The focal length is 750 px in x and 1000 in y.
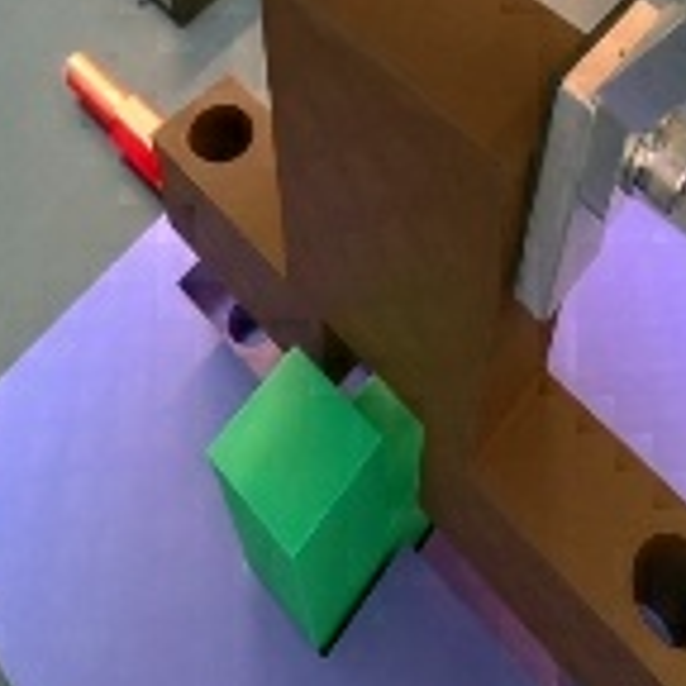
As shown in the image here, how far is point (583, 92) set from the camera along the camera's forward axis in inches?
4.16

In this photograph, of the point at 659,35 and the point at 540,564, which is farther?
the point at 540,564

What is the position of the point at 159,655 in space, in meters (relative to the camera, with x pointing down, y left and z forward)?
(0.066, 0.052, 0.216)

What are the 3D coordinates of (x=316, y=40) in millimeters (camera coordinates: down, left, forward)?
(-43, 5, 140)

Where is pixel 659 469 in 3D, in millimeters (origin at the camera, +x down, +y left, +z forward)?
(29, -98, 228)

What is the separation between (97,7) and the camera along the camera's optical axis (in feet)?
1.37

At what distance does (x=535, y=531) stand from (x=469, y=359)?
3.8cm

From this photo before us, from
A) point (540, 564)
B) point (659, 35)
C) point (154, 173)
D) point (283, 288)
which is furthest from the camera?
point (154, 173)

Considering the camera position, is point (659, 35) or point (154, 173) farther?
point (154, 173)

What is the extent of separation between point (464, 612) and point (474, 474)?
53 millimetres

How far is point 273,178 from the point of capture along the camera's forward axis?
0.722 ft

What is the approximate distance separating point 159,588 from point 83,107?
23.3 cm

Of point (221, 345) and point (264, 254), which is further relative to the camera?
point (221, 345)

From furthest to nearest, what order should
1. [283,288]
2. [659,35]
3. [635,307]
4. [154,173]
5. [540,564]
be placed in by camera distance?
[154,173]
[635,307]
[283,288]
[540,564]
[659,35]

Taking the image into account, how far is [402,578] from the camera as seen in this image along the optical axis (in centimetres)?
22.0

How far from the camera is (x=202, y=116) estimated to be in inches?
9.12

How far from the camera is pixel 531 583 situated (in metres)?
0.18

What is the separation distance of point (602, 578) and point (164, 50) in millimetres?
323

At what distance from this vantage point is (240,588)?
0.22 meters

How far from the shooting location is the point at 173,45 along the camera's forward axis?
1.314 ft

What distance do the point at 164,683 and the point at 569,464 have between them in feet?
0.39

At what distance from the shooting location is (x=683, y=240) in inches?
10.25

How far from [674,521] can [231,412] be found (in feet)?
0.45
